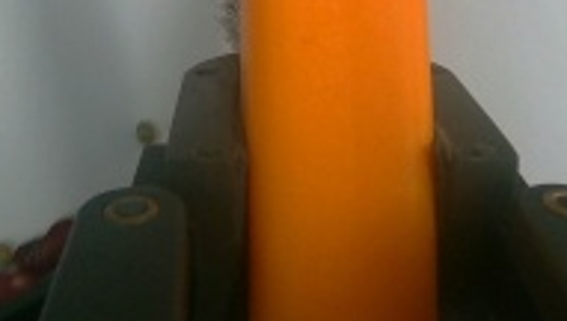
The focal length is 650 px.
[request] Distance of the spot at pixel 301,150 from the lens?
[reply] 6.5 cm.
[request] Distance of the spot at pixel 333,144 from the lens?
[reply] 6.4 cm.
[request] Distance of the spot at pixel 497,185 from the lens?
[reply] 7.5 cm.
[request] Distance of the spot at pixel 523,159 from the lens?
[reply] 19.8 cm.
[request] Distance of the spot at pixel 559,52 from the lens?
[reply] 20.9 cm.
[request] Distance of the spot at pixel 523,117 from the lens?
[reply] 20.0 cm.
